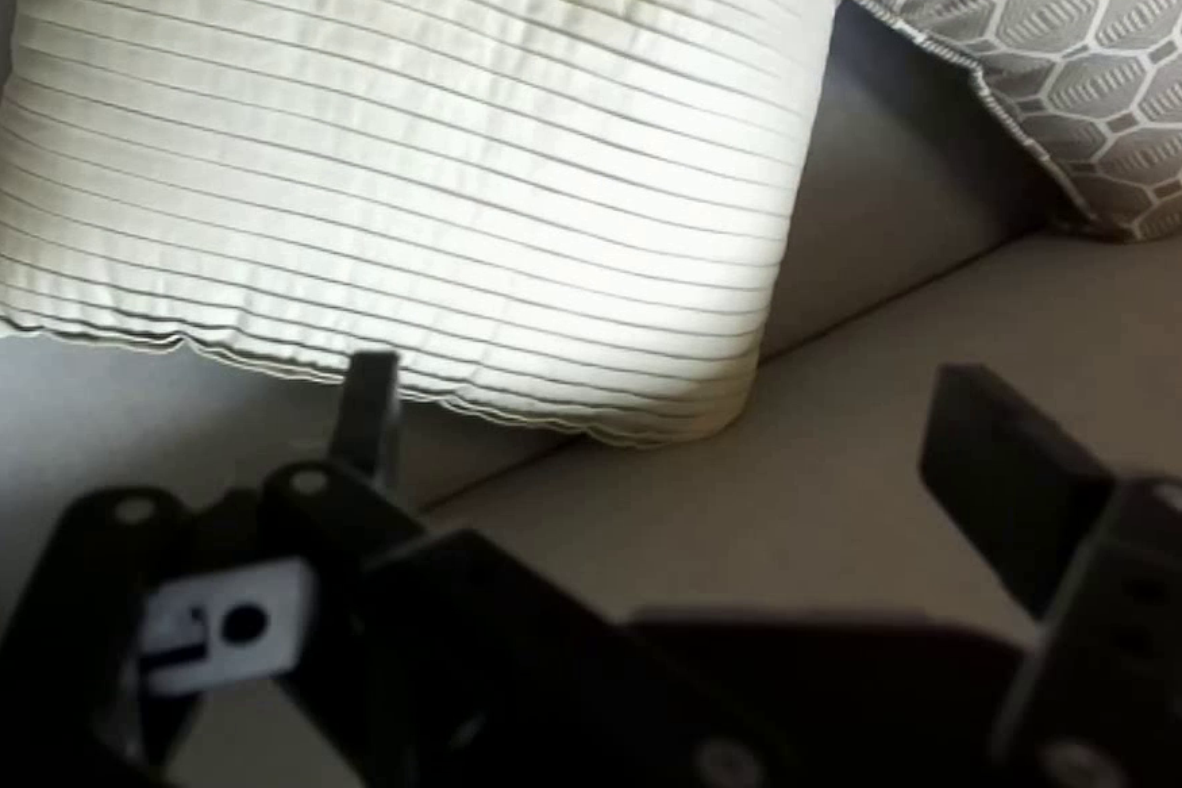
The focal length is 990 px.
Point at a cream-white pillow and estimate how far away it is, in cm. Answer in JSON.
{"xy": [405, 107], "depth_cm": 41.4}
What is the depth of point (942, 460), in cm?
15.6
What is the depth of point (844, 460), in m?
0.504
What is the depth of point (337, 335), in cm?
46.0
